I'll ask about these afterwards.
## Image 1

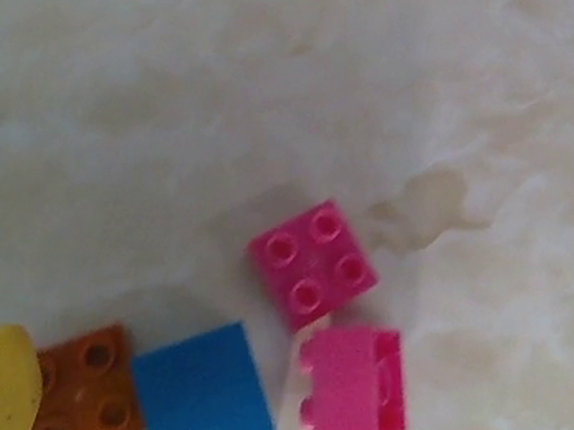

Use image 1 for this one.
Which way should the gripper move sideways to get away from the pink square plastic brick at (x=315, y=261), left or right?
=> right
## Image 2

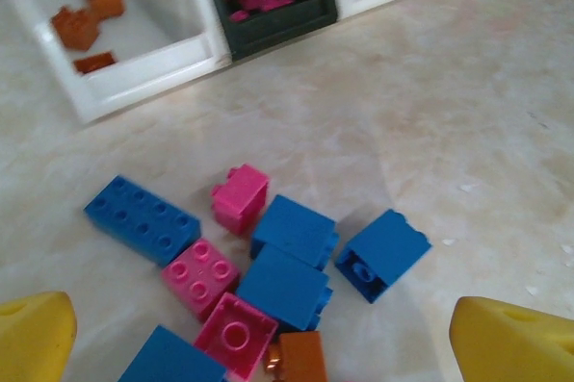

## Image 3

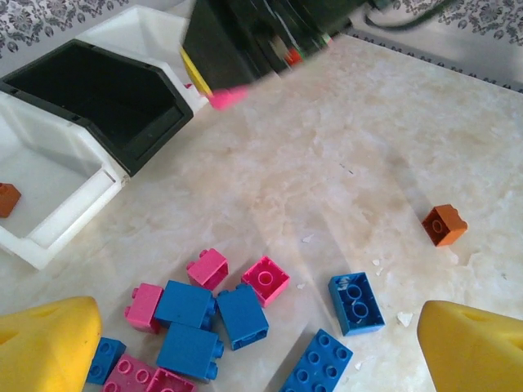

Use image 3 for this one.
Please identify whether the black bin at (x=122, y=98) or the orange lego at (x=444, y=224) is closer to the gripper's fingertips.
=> orange lego
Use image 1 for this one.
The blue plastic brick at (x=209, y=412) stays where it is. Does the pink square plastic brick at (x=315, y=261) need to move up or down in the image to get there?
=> down
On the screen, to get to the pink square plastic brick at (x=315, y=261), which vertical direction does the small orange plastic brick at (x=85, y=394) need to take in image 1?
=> up
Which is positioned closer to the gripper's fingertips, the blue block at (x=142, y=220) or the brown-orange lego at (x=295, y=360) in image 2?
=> brown-orange lego
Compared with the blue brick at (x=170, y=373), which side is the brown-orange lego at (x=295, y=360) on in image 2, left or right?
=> right
